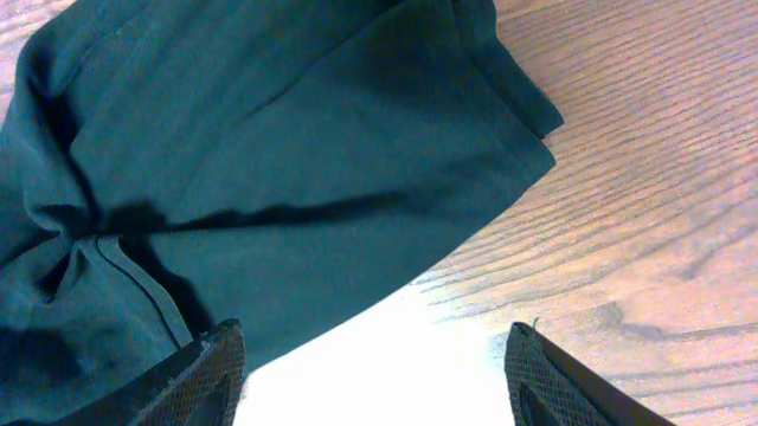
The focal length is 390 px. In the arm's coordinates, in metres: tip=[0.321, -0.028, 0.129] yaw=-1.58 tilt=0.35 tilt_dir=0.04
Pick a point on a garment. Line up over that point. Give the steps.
Garment: pixel (264, 149)
Spot straight below the gripper: (380, 249)
Offset right in the image: about -0.071 m
Offset up in the image: about 0.060 m
Image right, in the arm's axes = (cos(yaw), sin(yaw)) = (cos(-1.58), sin(-1.58)) = (-0.009, -1.000)
Image up, in the arm's axes = (-sin(yaw), cos(yaw)) = (1.000, -0.009)
Move = offset right * image right + offset up * image up = -0.071 * (-0.009, -1.000) + 0.060 * (1.000, -0.009) = (0.061, 0.070) m
New position = tip + move = (0.321, -0.028) + (0.061, 0.070) = (0.382, 0.042) m
Length of the move = sqrt(0.061^2 + 0.070^2) = 0.093 m
Lined up already (within 0.02 m)? 0.093 >= 0.02, so no
